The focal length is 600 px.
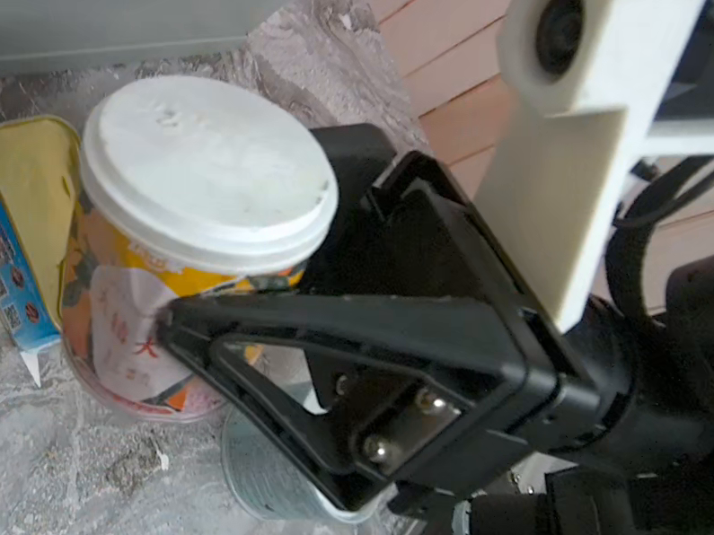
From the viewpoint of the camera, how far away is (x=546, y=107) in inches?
6.42

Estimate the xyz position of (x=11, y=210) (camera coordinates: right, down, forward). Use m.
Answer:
(-0.148, -0.023, 0.233)

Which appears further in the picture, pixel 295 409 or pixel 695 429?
pixel 695 429

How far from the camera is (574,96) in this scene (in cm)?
15.5

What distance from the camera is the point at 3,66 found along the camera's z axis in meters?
0.287

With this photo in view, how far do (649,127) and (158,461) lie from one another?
0.264 meters

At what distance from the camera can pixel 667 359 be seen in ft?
0.753

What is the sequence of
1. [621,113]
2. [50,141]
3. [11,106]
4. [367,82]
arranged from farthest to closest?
[367,82], [11,106], [50,141], [621,113]

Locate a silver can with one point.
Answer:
[273,481]

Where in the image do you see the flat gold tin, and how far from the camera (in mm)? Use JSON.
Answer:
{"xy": [32, 191], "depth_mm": 246}

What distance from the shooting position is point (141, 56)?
0.382 metres

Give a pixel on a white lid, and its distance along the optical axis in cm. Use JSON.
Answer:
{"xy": [207, 171], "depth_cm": 14.0}

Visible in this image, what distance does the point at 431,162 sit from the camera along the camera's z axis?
0.749ft

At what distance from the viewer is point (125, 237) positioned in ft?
0.431

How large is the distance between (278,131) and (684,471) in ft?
0.632

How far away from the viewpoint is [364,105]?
25.11 inches

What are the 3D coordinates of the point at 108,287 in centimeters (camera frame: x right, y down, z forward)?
(-6.1, 0.5, 14.1)

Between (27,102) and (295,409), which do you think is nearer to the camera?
(295,409)

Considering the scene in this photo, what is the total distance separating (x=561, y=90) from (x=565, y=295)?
5.1 cm
